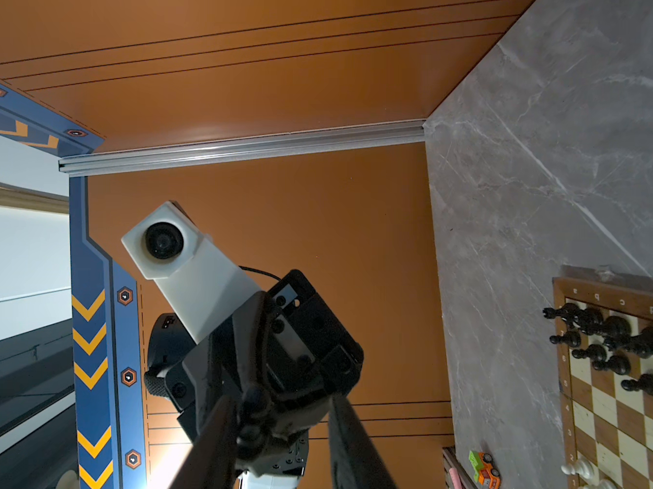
1. depth check: the point at column 143, row 54 vs the point at column 390, row 458, which is farther
the point at column 390, row 458
2. I'd like the distance from the camera to the point at column 623, row 281. Answer in mm.
341 millimetres
3. What distance separates the point at column 211, row 360 from the point at column 143, row 54? Answer in mm.
463 millimetres
4. What's the straight distance from the point at column 64, row 59 over to the point at column 10, row 258? Answer in mm.
1900 millimetres
5. For this image, is the camera closer to the point at column 211, row 360 or not, when compared with the point at column 10, row 258?
yes
